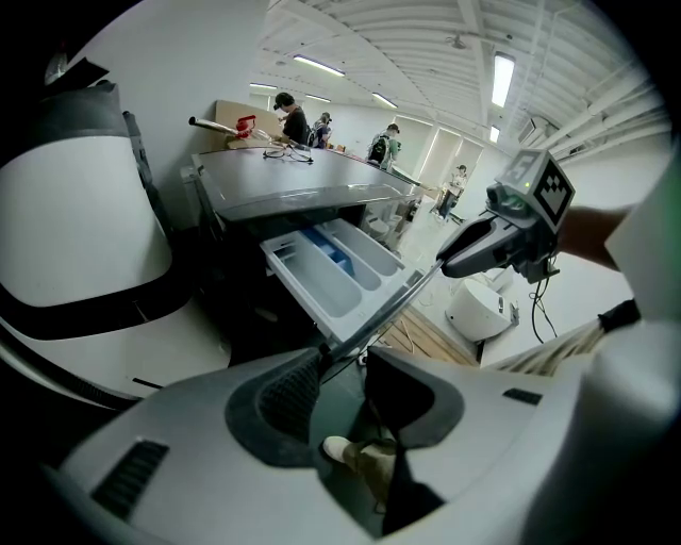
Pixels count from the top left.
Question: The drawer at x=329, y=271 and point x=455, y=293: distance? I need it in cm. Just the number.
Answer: 188.9

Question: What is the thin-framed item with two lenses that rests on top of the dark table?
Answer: A pair of glasses

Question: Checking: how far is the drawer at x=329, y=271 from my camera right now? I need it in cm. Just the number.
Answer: 16.6

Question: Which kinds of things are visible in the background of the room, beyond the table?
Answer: People, backpacks, ceiling lights

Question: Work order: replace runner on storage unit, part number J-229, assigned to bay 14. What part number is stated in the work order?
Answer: The part number stated is J-229.

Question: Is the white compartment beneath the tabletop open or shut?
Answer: It is pulled open.

